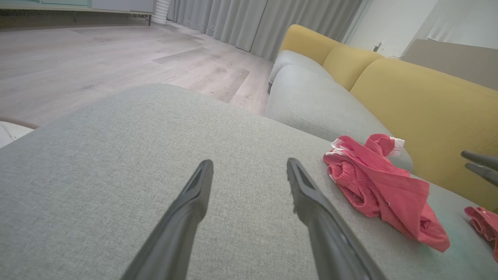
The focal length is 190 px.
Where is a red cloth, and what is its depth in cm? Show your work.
Position in the image: (388, 195)
Endpoints: (365, 214), (412, 178)
Size in the image = √((412 - 365)² + (214 - 178)²) = 59 px
Physical size ≈ 7.6 cm
Distance = focal length × physical size / size in the image = 190 × 7.6 / 59 = 24.5 cm
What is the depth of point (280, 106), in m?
0.800
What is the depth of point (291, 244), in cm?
20.4
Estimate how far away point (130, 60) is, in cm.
139.9
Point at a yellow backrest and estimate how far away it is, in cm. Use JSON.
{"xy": [434, 108], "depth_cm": 77.2}
